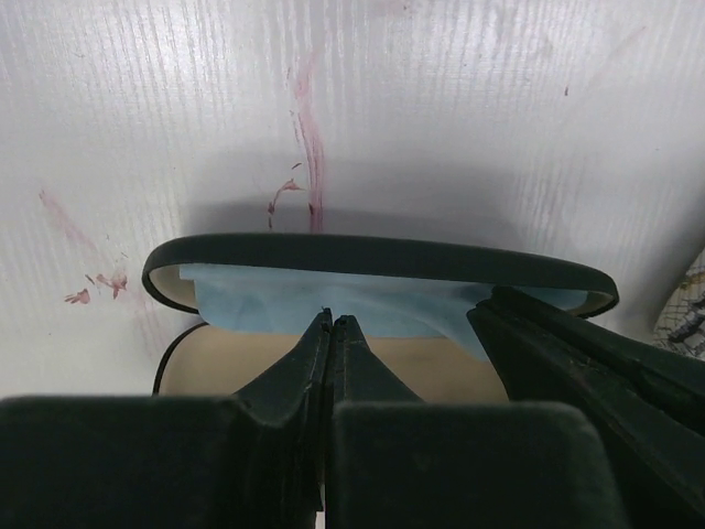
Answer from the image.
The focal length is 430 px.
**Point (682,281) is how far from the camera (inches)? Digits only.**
7.5

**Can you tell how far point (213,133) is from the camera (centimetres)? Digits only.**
14.6

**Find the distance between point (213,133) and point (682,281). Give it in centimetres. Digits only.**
20.6

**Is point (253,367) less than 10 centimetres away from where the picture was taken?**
no

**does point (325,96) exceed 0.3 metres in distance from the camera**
no

